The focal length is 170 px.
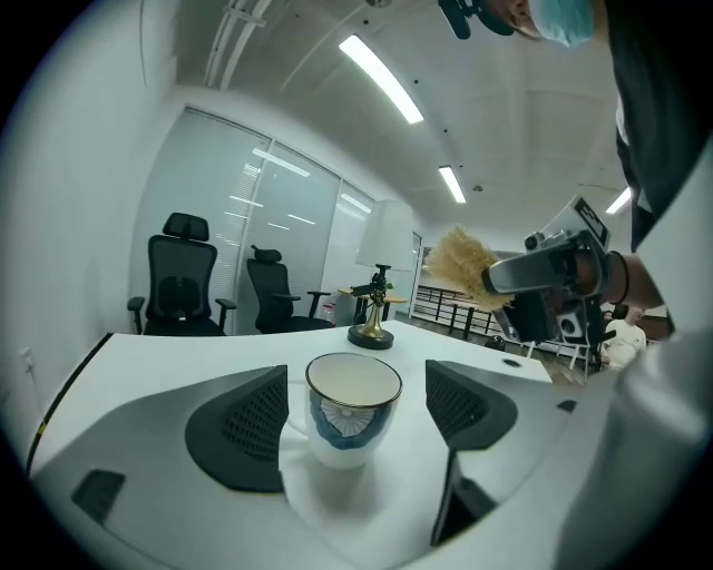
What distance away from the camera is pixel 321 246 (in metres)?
2.243

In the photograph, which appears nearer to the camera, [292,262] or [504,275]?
[504,275]

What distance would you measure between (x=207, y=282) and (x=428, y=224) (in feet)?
16.393

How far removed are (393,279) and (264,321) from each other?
3.012m

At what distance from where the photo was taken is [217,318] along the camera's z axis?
1.466 m

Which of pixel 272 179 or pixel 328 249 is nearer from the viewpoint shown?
pixel 272 179

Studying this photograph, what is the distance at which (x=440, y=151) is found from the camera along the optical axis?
2468 mm

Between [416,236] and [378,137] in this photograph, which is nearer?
[378,137]

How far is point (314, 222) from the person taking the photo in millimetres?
2113

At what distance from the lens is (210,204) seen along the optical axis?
4.072ft

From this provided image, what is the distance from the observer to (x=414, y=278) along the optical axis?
458.6 cm

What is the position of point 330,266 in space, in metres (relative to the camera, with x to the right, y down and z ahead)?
(-0.408, -0.246, 2.388)

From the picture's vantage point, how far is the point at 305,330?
51.64 inches

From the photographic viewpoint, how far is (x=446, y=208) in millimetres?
4150

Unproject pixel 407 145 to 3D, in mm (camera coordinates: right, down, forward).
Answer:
(897, -2568, 2528)

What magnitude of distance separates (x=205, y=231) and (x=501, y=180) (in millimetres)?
5108

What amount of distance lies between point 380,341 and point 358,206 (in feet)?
8.584

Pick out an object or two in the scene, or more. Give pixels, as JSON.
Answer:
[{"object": "cup", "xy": [354, 413]}]
